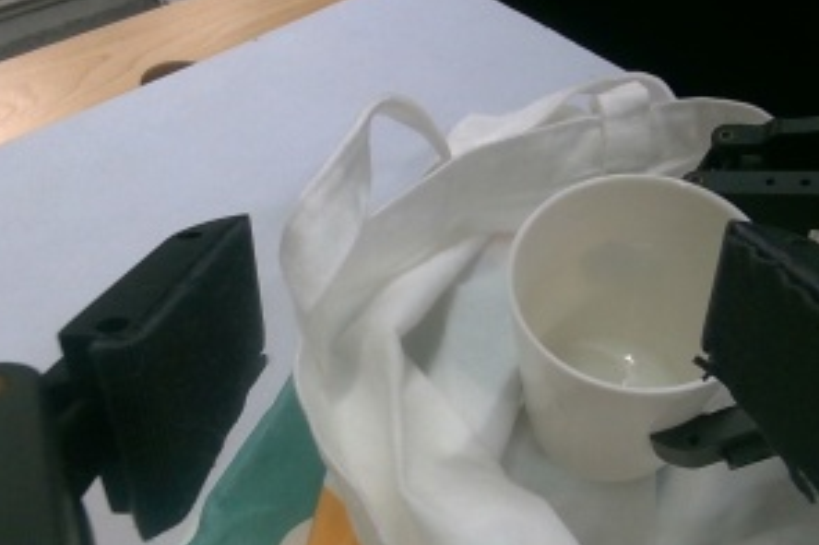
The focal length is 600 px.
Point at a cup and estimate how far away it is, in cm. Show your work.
Pixel: (618, 244)
Endpoints: (596, 480), (636, 175)
Size in the image = √((636 − 596)² + (480 − 175)²) = 308 px
Physical size ≈ 11.3 cm
Distance = focal length × physical size / size in the image = 600 × 11.3 / 308 = 22.0 cm
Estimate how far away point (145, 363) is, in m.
0.071
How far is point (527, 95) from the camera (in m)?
0.419
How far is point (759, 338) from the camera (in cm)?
8.9
